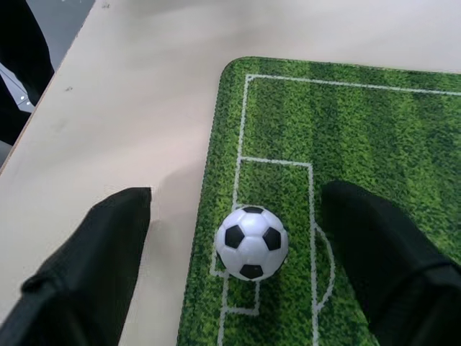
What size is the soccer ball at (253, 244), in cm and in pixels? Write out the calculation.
Actual span ≈ 2.2 cm
Edges: (232, 213), (273, 274)
Apparent span = √((273 − 232)² + (274 − 213)²) = 73 px
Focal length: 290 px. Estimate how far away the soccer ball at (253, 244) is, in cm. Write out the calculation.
Distance = focal length × actual span ÷ apparent span = 290 × 2.2 ÷ 73 = 8.7 cm
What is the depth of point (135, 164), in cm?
12.0
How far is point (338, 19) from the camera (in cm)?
16.7
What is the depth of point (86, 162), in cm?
12.3
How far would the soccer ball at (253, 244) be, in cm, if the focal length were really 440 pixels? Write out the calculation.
Distance = focal length × actual span ÷ apparent span = 440 × 2.2 ÷ 73 = 13.3 cm
